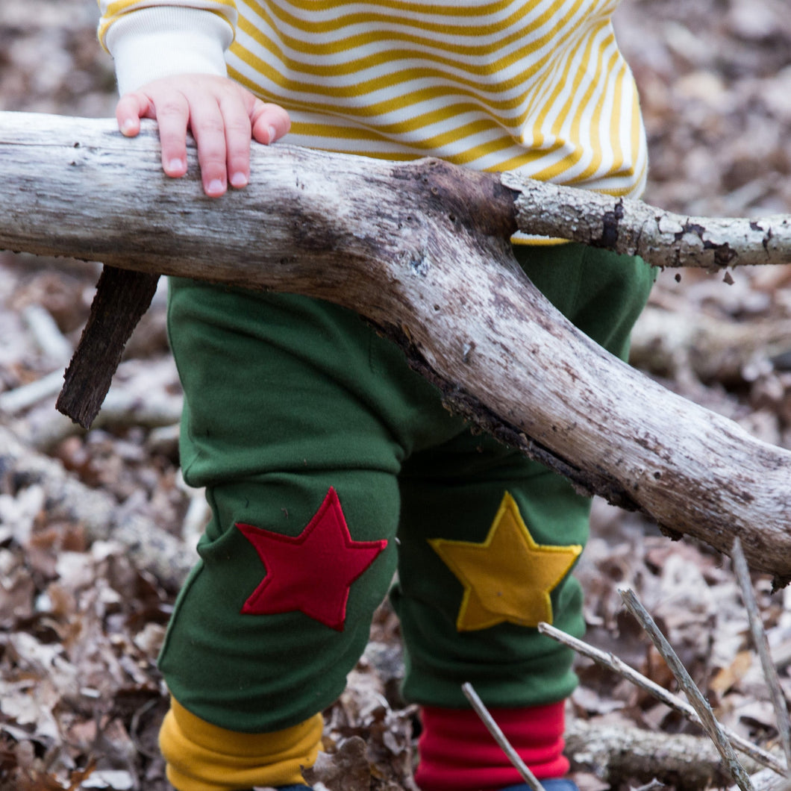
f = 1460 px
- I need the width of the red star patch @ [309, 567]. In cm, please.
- roughly 7.3 centimeters
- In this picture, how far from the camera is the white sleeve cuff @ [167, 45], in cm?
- roughly 71.6 centimeters
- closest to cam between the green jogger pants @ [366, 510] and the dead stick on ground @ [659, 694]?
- the dead stick on ground
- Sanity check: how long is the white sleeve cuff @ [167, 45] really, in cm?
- roughly 6.1 centimeters
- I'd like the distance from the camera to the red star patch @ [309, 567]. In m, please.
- roughly 0.761 meters
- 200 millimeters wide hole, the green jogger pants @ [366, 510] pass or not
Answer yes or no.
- no
